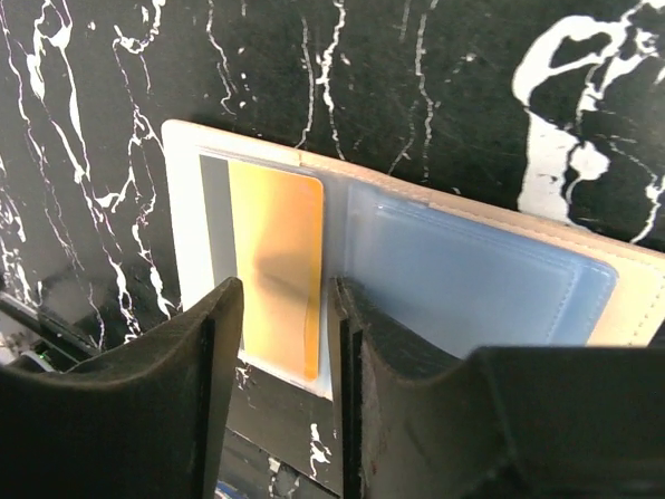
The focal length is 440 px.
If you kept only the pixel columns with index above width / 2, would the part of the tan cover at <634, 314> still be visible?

Yes

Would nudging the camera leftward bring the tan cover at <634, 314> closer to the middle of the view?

No

